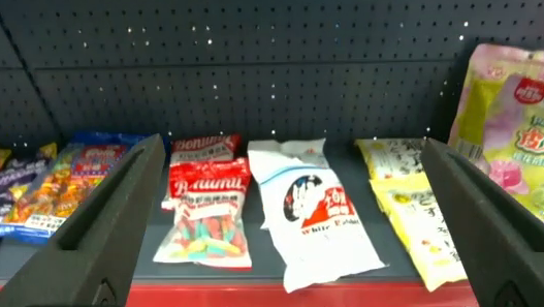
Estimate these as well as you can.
Question: Tell me the distance from the camera to the surface at (309, 231). Round it.
Answer: 0.46 metres

Question: What's the as-the-crow-flies distance from the surface at (316, 157) to the surface at (181, 114)? Round it.
Answer: 0.26 metres

Question: Which of the two, the surface at (195, 166) or the surface at (44, 294), is further from the camera?
Answer: the surface at (195, 166)

Question: distance from the surface at (81, 49) to the surface at (309, 231)? Round it.
Answer: 0.46 metres

Question: Give the depth of the surface at (316, 157) relative to the camera. Round it.
Answer: 0.62 metres

Question: What's the camera's distance to the surface at (81, 49)? Round it.
Answer: 0.55 metres

